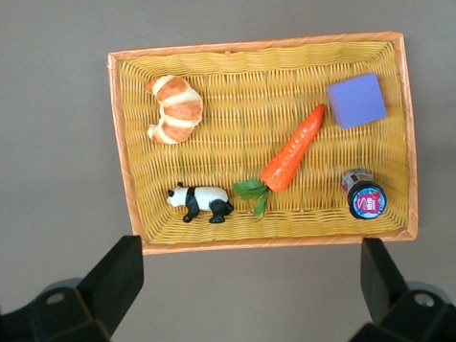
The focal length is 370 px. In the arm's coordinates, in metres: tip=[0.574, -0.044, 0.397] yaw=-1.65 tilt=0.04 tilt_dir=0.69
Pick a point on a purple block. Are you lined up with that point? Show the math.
Purple block: at (356, 100)
Going straight down, the gripper lands at: (275, 144)
Offset right in the picture ≈ 0.109 m
Offset up in the picture ≈ 0.066 m
Picture right, in the arm's axes = (cos(yaw), sin(yaw)) = (cos(-1.65), sin(-1.65)) = (-0.079, -0.997)
Picture up, in the arm's axes = (-sin(yaw), cos(yaw)) = (0.997, -0.079)
Move = offset right × picture right + offset up × picture up = 0.109 × (-0.079, -0.997) + 0.066 × (0.997, -0.079) = (0.057, -0.114) m
Goal = tip + move = (0.574, -0.044) + (0.057, -0.114) = (0.631, -0.158) m
Length of the move = √(0.057² + (-0.114)²) = 0.127 m
Lined up (within 0.02 m)? 0.127 ≥ 0.02, so no
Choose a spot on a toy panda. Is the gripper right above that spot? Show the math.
Toy panda: at (200, 201)
Going straight down, the gripper lands at: (275, 144)
Offset right in the picture ≈ -0.109 m
Offset up in the picture ≈ -0.078 m
Picture right, in the arm's axes = (cos(yaw), sin(yaw)) = (cos(-1.65), sin(-1.65)) = (-0.079, -0.997)
Picture up, in the arm's axes = (-sin(yaw), cos(yaw)) = (0.997, -0.079)
Move = offset right × picture right + offset up × picture up = -0.109 × (-0.079, -0.997) + (-0.078) × (0.997, -0.079) = (-0.069, 0.115) m
Goal = tip + move = (0.574, -0.044) + (-0.069, 0.115) = (0.505, 0.071) m
Length of the move = √((-0.069)² + 0.115²) = 0.134 m
Lined up (within 0.02 m)? 0.134 ≥ 0.02, so no
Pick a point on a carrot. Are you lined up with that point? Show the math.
Carrot: at (291, 153)
Going straight down, the gripper lands at: (275, 144)
Offset right in the picture ≈ 0.024 m
Offset up in the picture ≈ -0.009 m
Picture right, in the arm's axes = (cos(yaw), sin(yaw)) = (cos(-1.65), sin(-1.65)) = (-0.079, -0.997)
Picture up, in the arm's axes = (-sin(yaw), cos(yaw)) = (0.997, -0.079)
Move = offset right × picture right + offset up × picture up = 0.024 × (-0.079, -0.997) + (-0.009) × (0.997, -0.079) = (-0.011, -0.023) m
Goal = tip + move = (0.574, -0.044) + (-0.011, -0.023) = (0.563, -0.067) m
Length of the move = √((-0.011)² + (-0.023)²) = 0.025 m
Lined up (within 0.02 m)? 0.025 ≥ 0.02, so no
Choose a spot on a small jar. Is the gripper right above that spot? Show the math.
Small jar: at (365, 196)
Going straight down, the gripper lands at: (275, 144)
Offset right in the picture ≈ 0.117 m
Offset up in the picture ≈ -0.058 m
Picture right, in the arm's axes = (cos(yaw), sin(yaw)) = (cos(-1.65), sin(-1.65)) = (-0.079, -0.997)
Picture up, in the arm's axes = (-sin(yaw), cos(yaw)) = (0.997, -0.079)
Move = offset right × picture right + offset up × picture up = 0.117 × (-0.079, -0.997) + (-0.058) × (0.997, -0.079) = (-0.067, -0.112) m
Goal = tip + move = (0.574, -0.044) + (-0.067, -0.112) = (0.507, -0.156) m
Length of the move = √((-0.067)² + (-0.112)²) = 0.131 m
Lined up (within 0.02 m)? 0.131 ≥ 0.02, so no
